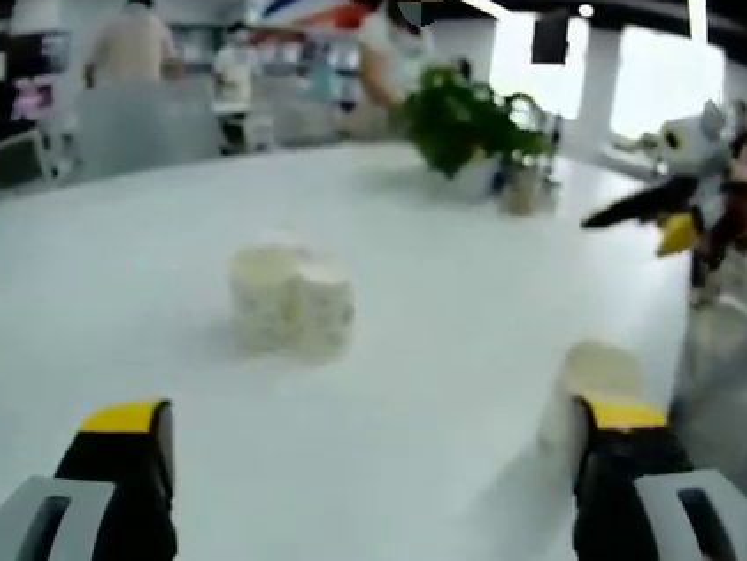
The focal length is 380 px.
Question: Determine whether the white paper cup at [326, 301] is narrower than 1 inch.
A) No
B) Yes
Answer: A) No

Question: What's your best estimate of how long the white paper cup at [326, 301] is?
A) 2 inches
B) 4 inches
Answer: B) 4 inches

